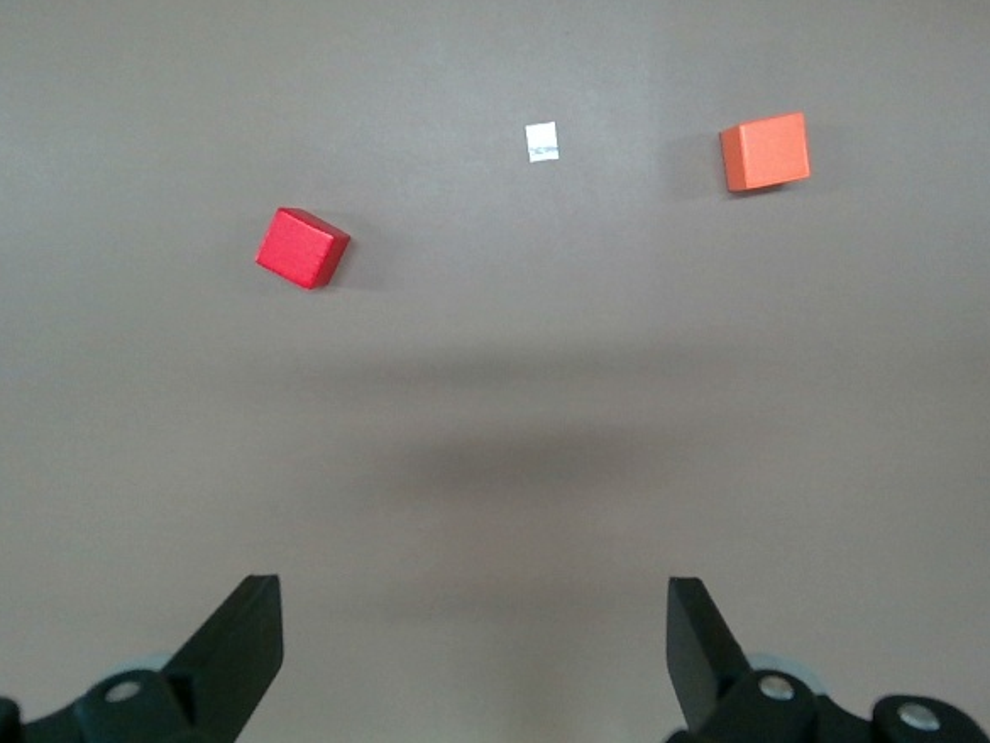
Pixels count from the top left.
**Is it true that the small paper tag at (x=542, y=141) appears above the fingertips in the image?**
Yes

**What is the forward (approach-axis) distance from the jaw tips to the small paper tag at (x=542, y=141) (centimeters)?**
39.3 cm

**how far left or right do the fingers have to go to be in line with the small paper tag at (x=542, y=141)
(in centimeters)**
Right by 3.0 cm

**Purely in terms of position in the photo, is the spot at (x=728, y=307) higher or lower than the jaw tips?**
Higher

